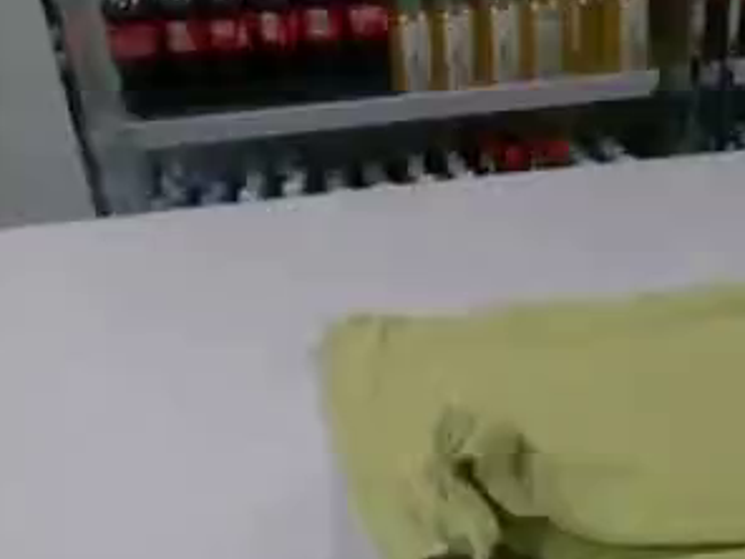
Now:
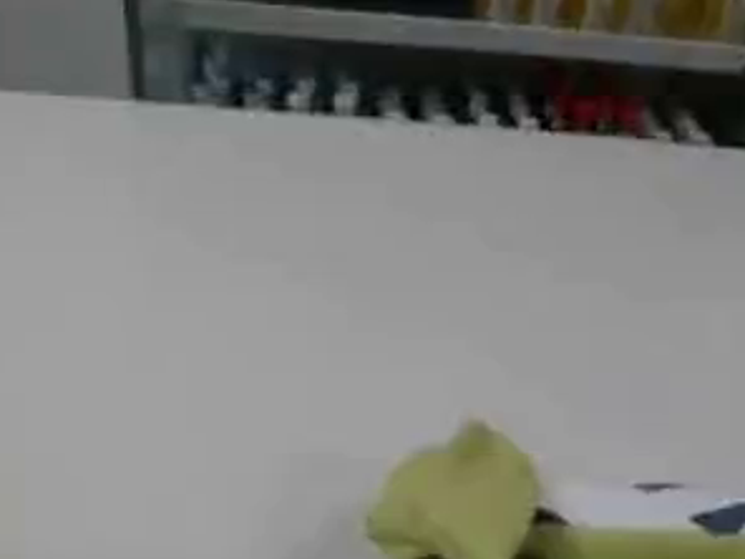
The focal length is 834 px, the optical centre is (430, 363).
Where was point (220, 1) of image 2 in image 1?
[166, 121]
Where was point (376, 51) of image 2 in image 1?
[315, 138]
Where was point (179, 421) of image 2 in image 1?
[143, 457]
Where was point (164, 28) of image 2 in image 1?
[119, 155]
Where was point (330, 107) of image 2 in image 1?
[279, 193]
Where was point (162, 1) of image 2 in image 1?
[113, 131]
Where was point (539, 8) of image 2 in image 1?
[454, 73]
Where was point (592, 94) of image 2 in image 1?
[521, 139]
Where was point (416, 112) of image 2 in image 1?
[359, 183]
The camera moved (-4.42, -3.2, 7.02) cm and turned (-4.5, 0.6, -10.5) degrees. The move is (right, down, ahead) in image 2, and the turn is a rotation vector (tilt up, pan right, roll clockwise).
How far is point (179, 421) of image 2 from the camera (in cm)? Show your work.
Match in image 1: (143, 457)
Lens distortion: small
Without the rotation = (143, 457) rotated by (4.5, -0.6, 10.5) degrees = (128, 337)
Shift in y = 337 - 421 = -84 px
Pixels from centre = 337 - 363 = -26 px
Depth = (focal length × move down - pixels from centre × move ahead) / shift = (834 × (-3.2) - (-26) × 7.02) / (-84) = (-2668.8 - (-182.52)) / (-84) = -2486.28 / (-84) = 29.6 cm
